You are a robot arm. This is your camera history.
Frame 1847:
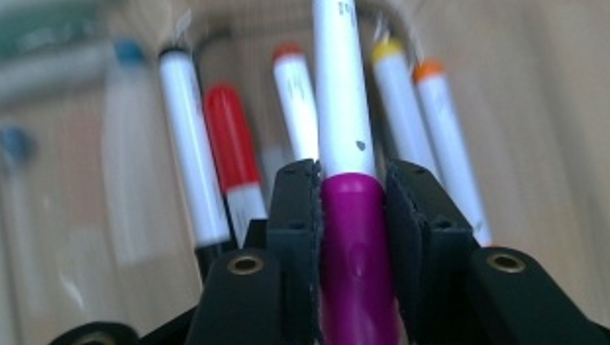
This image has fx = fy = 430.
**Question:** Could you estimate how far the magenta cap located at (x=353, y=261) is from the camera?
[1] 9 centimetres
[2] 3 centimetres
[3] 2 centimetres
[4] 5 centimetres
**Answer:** 1

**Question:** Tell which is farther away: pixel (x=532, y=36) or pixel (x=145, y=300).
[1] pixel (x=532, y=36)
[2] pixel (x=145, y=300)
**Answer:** 1

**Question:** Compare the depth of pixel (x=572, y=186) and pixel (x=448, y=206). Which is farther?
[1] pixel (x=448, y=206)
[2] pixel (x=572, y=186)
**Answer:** 2

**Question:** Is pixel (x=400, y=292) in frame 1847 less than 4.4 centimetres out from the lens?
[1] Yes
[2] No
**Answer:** 2

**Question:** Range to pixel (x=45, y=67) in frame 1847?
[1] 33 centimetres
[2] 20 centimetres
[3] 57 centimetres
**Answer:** 2

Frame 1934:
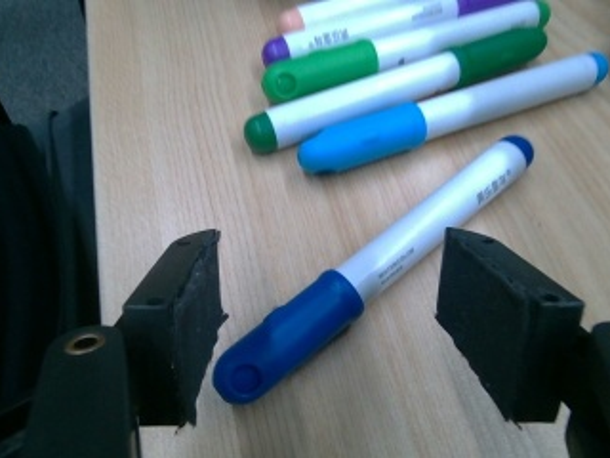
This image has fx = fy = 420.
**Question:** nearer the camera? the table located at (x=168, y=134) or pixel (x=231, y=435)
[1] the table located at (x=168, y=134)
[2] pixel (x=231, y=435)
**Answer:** 2

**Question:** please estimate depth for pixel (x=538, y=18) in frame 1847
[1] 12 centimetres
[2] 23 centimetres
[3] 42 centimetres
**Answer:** 2

